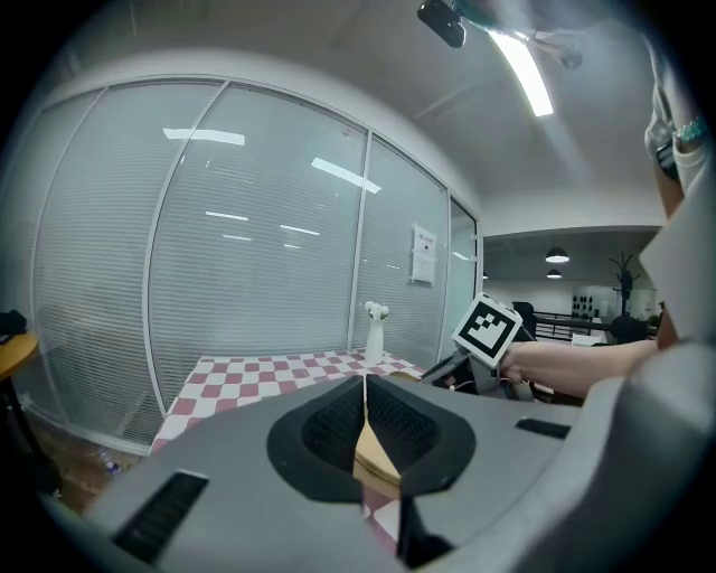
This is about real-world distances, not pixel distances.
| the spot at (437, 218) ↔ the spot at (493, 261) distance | 3819 mm |
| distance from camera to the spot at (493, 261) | 3940 mm |
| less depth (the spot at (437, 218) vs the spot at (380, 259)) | the spot at (380, 259) |
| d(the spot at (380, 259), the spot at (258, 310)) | 814 mm |
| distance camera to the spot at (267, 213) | 757 mm |
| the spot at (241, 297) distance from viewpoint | 712 mm |
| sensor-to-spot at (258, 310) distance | 760 mm |
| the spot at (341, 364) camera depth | 792 mm |
